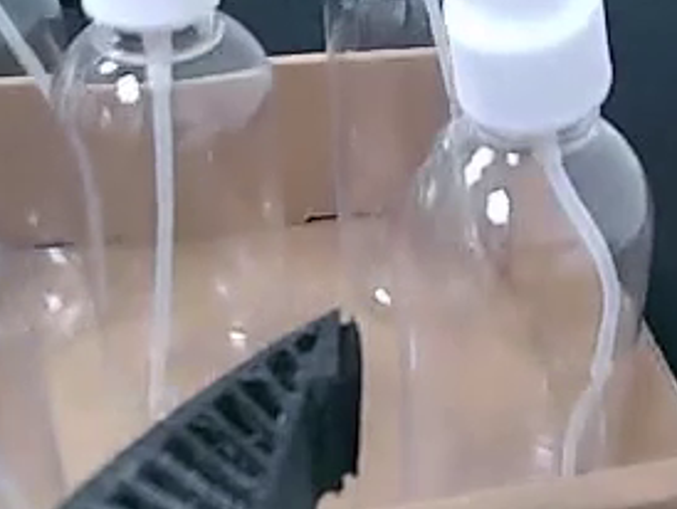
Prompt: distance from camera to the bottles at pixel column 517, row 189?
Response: The depth is 17.3 cm.

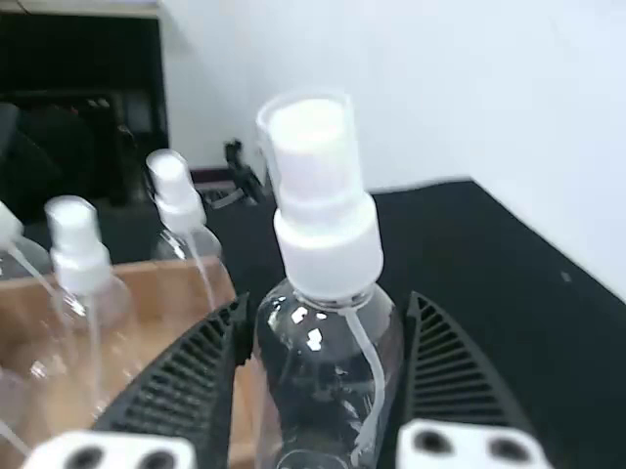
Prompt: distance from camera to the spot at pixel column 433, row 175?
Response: The depth is 73.7 cm.

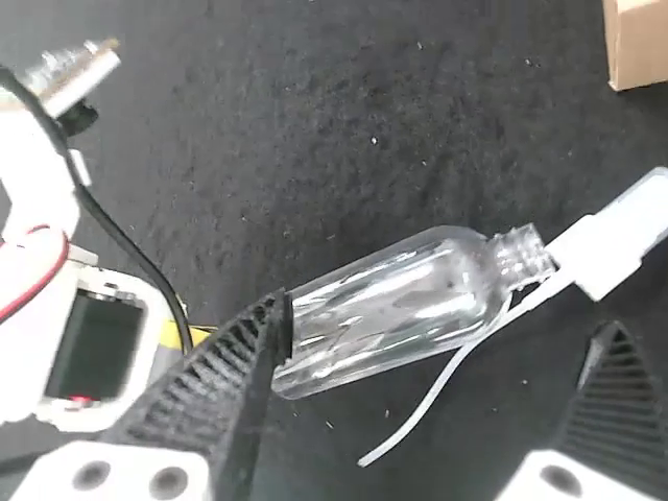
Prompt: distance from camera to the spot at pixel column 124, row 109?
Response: The depth is 31.8 cm.

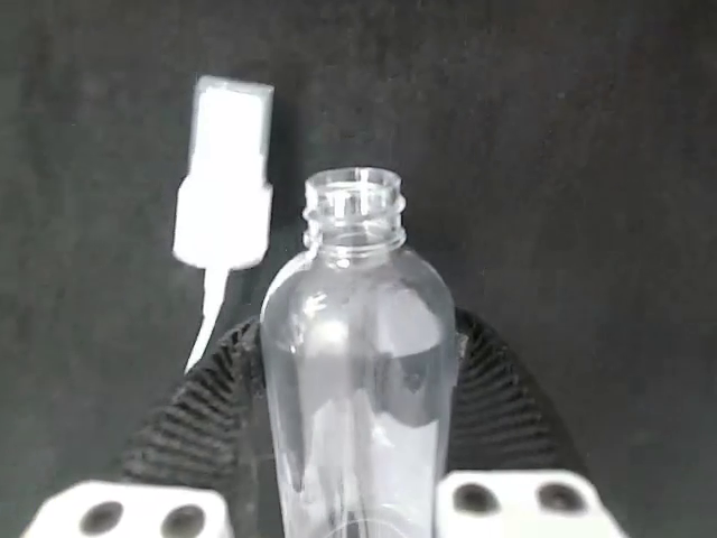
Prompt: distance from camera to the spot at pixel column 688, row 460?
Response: The depth is 17.6 cm.

